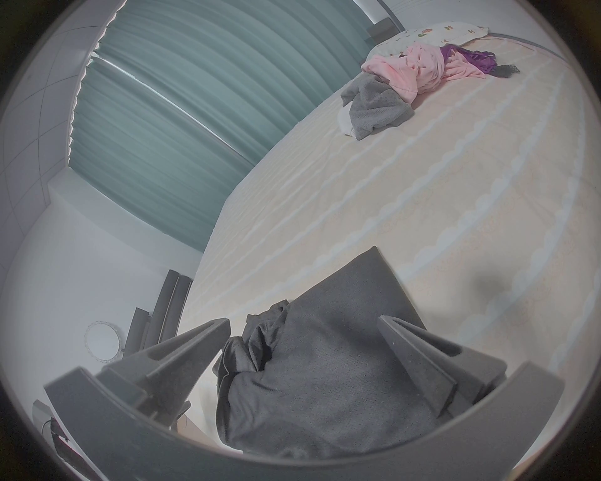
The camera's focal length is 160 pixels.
Operator: Give me the range from the camera to the spot at pixel 439,236. Measure in centimetres. Tell me briefly.
Robot: Depth: 13.0 centimeters.
Operator: Estimate depth: the spot at pixel 261,330. Measure in centimetres. Answer in a sentence.
Robot: The spot at pixel 261,330 sits about 19.6 centimeters away.
Operator: depth from camera for the spot at pixel 151,203
Measure in centimetres. Tell me briefly.
Robot: Roughly 163.0 centimeters from the viewpoint.
Operator: How far does the camera sit from the spot at pixel 177,124, in centimetres? Answer in a sentence.
Robot: It's 107.7 centimeters away.
Operator: What is the depth value of the spot at pixel 303,374, in centimetres? Tell me briefly.
Robot: 13.4 centimeters.
Operator: Which sits further from the lens, the spot at pixel 256,292 or the spot at pixel 218,300? Answer in a sentence.
Robot: The spot at pixel 218,300 is more distant.
Operator: Based on this photo, what's the distance between the spot at pixel 261,330 and the spot at pixel 303,374, in centimetres? Tell me briefly.
Robot: Roughly 8.4 centimeters in a straight line.
